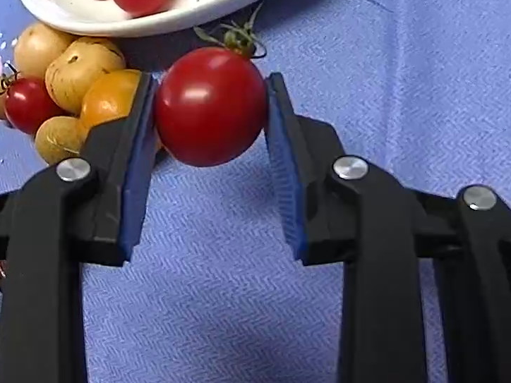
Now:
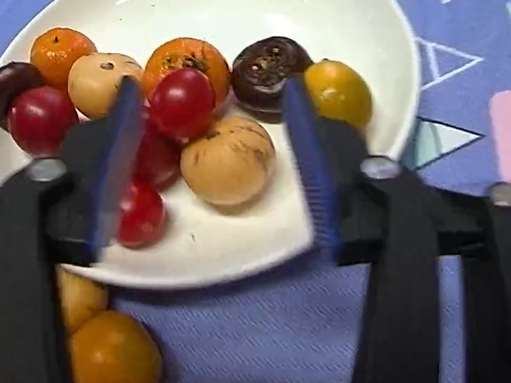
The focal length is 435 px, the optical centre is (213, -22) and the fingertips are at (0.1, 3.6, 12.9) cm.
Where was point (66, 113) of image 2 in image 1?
out of view
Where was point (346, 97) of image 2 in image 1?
out of view
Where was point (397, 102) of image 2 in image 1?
out of view
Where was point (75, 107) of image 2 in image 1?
out of view
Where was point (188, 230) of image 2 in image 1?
out of view
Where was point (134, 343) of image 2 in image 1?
[142, 86]
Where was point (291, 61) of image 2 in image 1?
out of view
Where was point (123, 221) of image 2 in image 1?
out of view
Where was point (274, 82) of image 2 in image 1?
out of view
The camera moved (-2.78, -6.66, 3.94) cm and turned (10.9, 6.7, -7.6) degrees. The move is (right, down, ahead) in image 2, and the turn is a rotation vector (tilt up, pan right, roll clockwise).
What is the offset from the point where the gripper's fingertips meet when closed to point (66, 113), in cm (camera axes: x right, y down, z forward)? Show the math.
Same point in image 1: out of view, so can't triangulate
Estimated depth ≈ 21.6 cm
Right of the camera ≈ -7.9 cm
Down from the camera ≈ 7.3 cm
From the fingertips = (right, down, depth) − fingertips = (-7.9, 7.3, 21.6) − (0.1, 3.6, 12.9) = (-8.0, 3.7, 8.7) cm
If I closed now, would that point be between the fingertips? no
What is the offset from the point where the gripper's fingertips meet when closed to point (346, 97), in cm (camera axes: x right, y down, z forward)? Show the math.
Same point in image 1: out of view, so can't triangulate
Estimated depth ≈ 18.0 cm
Right of the camera ≈ 5.8 cm
Down from the camera ≈ 5.2 cm
From the fingertips = (right, down, depth) − fingertips = (5.8, 5.2, 18.0) − (0.1, 3.6, 12.9) = (5.7, 1.6, 5.1) cm
If I closed now, would that point be between the fingertips? no
